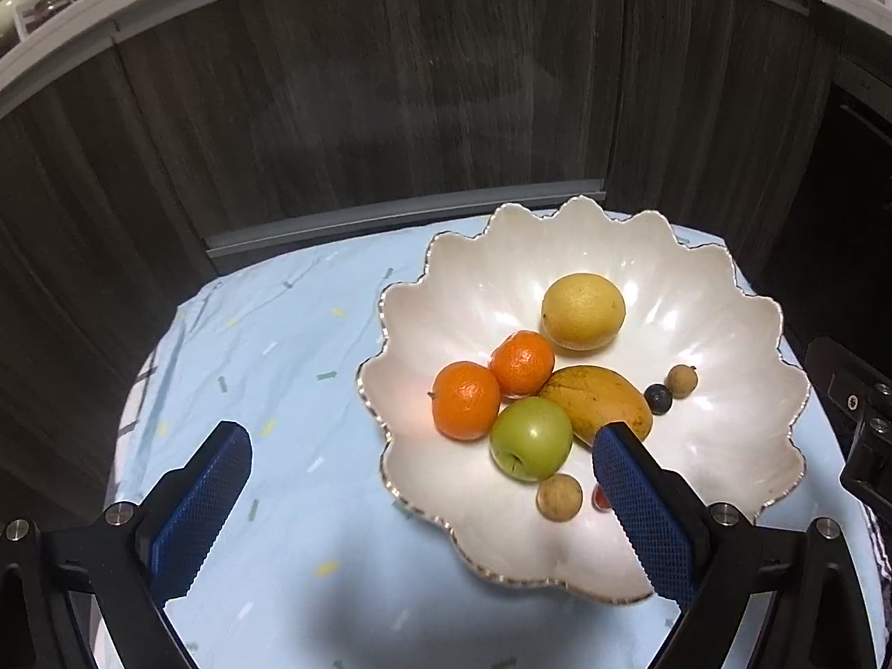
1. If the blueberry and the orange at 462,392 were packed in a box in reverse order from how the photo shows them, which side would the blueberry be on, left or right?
left
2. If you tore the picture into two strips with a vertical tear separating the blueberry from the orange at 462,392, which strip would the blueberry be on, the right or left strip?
right
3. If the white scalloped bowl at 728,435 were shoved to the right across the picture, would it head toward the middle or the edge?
the edge
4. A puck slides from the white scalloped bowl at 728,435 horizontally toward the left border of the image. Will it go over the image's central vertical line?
yes
